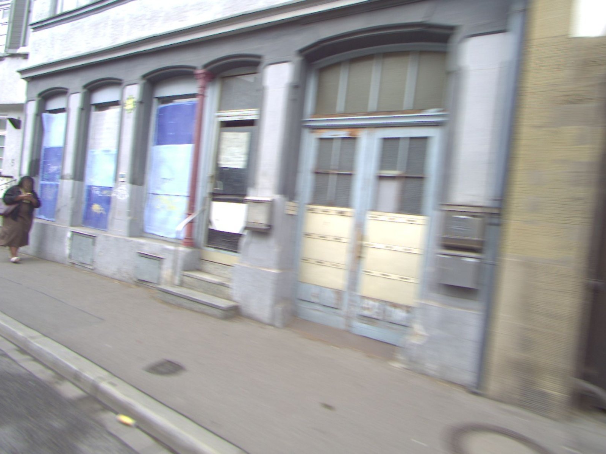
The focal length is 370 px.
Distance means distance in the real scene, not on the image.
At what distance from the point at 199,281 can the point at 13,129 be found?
951cm

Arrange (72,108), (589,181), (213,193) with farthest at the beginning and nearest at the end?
(72,108)
(213,193)
(589,181)

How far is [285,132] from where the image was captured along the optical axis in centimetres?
470

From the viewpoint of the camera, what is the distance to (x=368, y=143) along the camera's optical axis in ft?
14.4

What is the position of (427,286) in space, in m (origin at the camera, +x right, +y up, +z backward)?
(1.30, -0.60, -3.83)

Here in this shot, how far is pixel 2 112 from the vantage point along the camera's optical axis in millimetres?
11279

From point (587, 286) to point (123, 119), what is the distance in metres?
6.96

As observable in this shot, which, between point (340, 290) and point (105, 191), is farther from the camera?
point (105, 191)

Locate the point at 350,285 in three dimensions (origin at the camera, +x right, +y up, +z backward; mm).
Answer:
(572, -676, -4427)

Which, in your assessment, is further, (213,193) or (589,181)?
(213,193)

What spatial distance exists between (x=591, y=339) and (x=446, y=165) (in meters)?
1.88

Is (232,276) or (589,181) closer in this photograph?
(589,181)

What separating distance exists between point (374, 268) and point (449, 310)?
3.48 feet

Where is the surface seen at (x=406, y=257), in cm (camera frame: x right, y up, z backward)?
(115, -32, -408)

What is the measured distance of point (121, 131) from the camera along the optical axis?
6.68 metres

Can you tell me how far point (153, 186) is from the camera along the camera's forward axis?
21.4ft

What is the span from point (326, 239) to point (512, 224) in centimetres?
215

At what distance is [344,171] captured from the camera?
15.2ft

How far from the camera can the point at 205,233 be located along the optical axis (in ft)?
19.0

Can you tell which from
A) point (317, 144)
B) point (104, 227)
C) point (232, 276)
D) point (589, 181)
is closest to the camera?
point (589, 181)

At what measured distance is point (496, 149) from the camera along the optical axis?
11.1ft

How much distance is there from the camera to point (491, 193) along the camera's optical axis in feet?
11.1

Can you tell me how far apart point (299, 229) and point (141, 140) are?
3.45 meters
